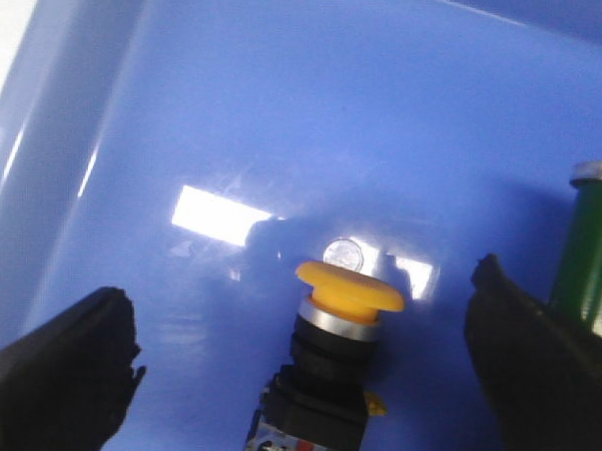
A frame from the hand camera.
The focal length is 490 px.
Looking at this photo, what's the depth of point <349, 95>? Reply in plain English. Point <349, 95> lies at roughly 196 mm from the camera.
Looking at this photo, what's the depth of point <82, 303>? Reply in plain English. Point <82, 303> lies at roughly 90 mm from the camera.
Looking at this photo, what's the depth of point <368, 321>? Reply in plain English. Point <368, 321> lies at roughly 162 mm from the camera.
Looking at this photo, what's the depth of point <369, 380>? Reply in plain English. Point <369, 380> lies at roughly 189 mm from the camera.
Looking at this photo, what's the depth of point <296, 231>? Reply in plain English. Point <296, 231> lies at roughly 191 mm from the camera.
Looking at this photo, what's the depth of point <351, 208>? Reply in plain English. Point <351, 208> lies at roughly 192 mm from the camera.
